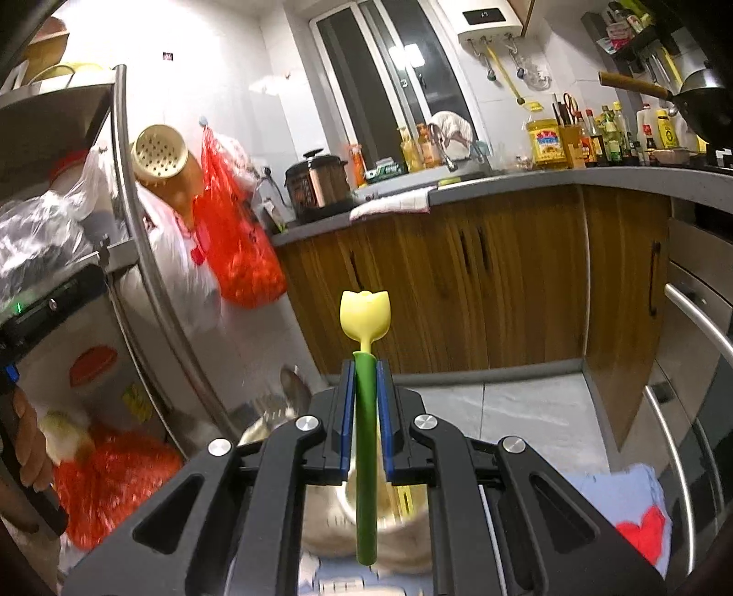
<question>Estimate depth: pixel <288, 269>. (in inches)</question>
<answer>45.9 in</answer>
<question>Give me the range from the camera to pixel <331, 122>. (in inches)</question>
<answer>54.5 in</answer>
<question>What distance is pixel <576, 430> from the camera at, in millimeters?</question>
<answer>672 mm</answer>
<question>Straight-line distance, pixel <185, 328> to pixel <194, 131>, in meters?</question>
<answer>0.760 m</answer>
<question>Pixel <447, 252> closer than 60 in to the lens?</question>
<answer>yes</answer>
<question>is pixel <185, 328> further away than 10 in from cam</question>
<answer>yes</answer>
